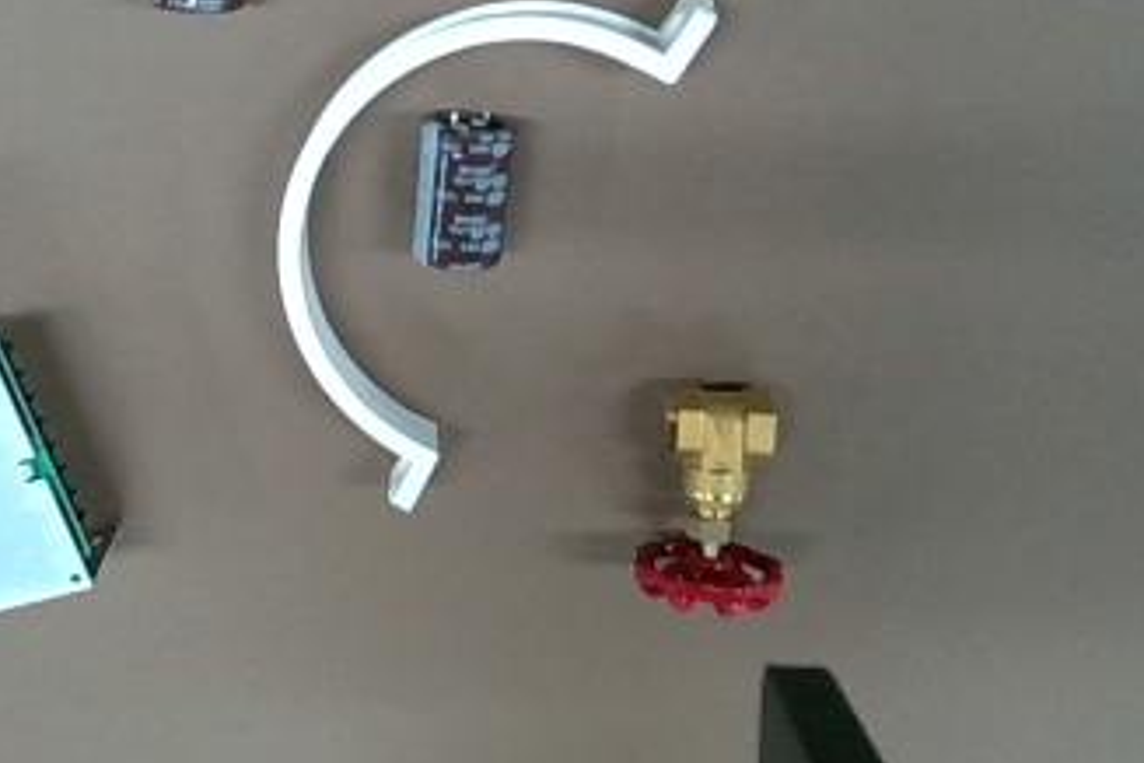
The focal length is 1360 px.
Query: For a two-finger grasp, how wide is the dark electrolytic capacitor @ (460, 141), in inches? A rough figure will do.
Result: 1 in
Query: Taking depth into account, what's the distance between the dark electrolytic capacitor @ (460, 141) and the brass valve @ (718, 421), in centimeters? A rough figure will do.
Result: 13 cm
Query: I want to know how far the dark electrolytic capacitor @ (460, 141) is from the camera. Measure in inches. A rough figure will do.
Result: 17 in
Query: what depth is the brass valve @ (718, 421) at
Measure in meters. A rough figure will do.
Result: 0.46 m
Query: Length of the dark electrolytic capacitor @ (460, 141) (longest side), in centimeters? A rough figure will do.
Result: 5 cm
